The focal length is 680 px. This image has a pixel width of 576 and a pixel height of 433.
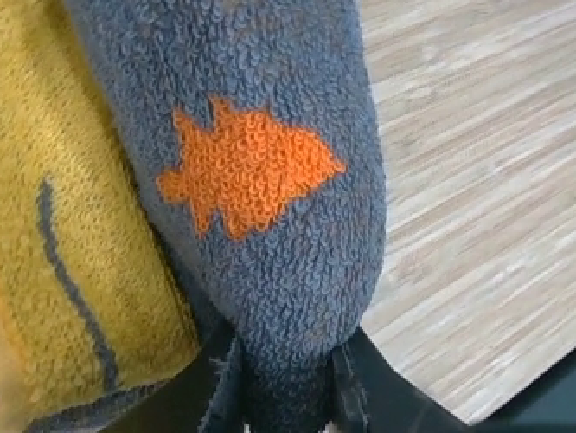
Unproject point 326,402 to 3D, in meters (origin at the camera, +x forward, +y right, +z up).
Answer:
(0.126, 0.007, -0.035)

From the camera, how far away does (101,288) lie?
129 millimetres

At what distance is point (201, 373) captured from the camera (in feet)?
0.351

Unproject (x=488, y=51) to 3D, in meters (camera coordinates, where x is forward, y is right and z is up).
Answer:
(0.212, 0.062, 0.051)

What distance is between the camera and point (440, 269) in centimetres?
19.6

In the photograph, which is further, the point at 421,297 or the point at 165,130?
the point at 421,297

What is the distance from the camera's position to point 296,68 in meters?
0.119

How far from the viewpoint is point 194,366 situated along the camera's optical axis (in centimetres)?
11.0

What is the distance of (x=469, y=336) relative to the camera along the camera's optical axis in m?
0.200

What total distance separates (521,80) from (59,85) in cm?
14.7

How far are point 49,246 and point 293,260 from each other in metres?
0.047

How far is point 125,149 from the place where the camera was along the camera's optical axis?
0.445ft

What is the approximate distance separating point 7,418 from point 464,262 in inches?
5.16

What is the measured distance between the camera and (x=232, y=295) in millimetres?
118

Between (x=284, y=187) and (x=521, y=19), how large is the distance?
14.1cm

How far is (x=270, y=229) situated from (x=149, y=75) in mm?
34

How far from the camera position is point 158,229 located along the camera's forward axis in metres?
0.132

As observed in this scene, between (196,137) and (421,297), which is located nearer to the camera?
(196,137)

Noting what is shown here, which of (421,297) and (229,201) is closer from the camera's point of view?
(229,201)

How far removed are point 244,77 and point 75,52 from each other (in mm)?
41

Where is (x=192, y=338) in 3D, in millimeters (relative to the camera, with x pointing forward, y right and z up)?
(137, -19, -25)
